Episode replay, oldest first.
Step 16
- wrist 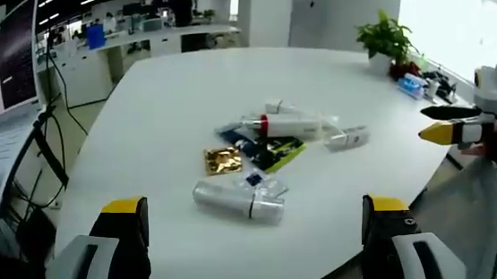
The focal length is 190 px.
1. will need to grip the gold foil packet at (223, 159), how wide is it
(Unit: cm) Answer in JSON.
{"answer_cm": 6.4}
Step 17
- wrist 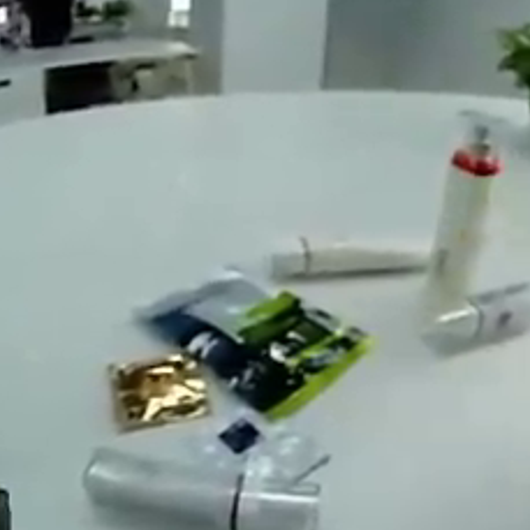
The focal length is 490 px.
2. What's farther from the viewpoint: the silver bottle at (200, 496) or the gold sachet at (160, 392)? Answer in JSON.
{"answer": "gold sachet"}
